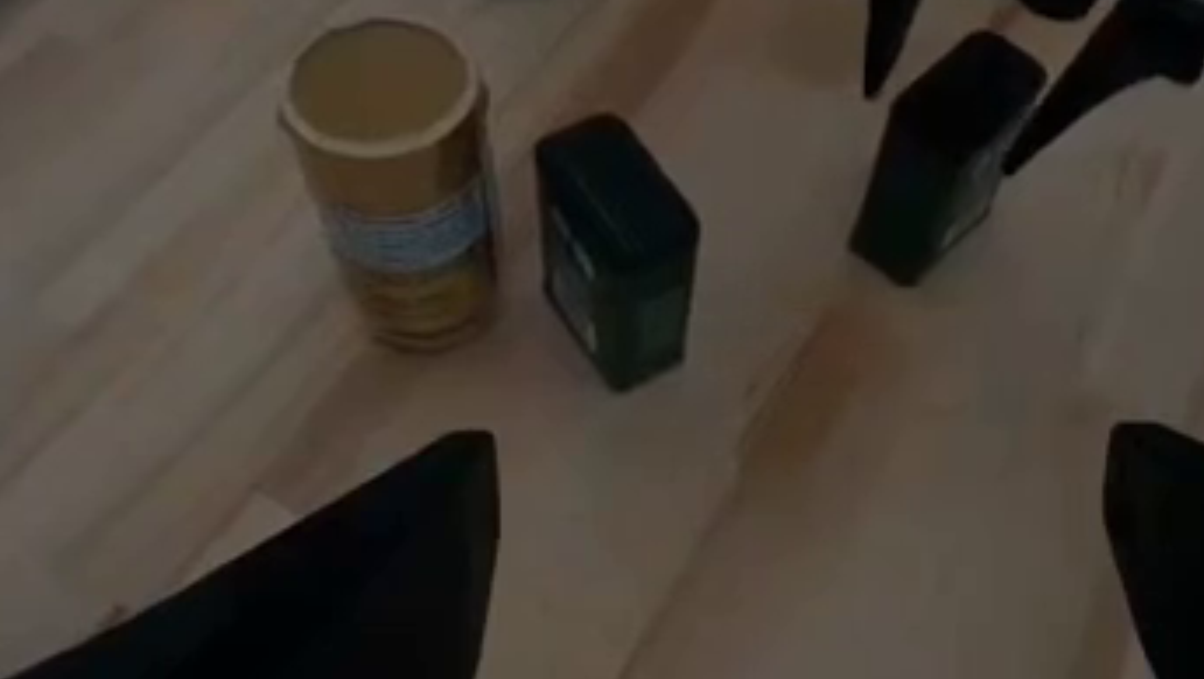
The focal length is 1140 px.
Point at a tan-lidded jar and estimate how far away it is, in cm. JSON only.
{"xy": [390, 180], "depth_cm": 32.6}
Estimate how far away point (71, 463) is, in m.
0.380
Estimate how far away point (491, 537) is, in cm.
10.5
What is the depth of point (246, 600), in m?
0.069
